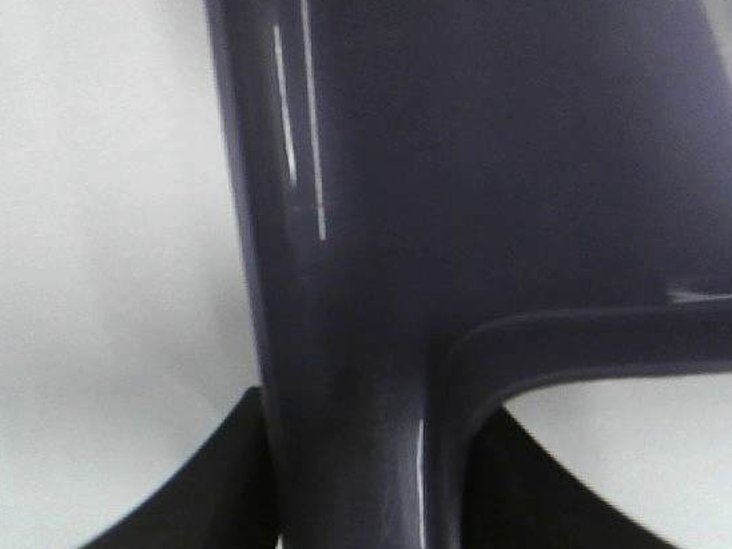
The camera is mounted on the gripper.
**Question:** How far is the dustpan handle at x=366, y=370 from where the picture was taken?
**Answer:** 13.0cm

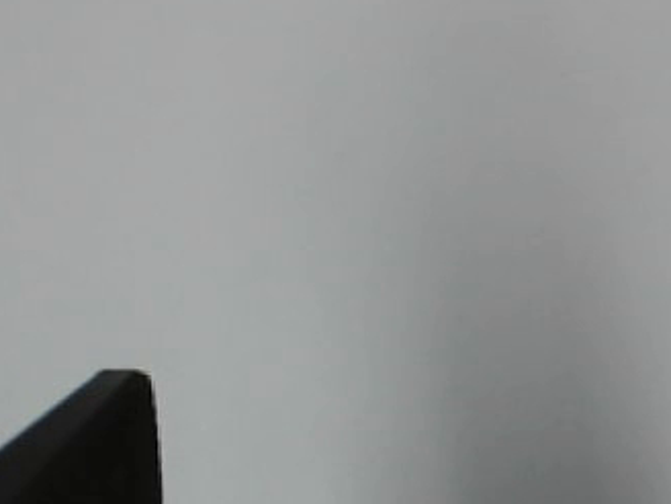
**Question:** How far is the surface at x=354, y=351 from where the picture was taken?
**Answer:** 34.0cm

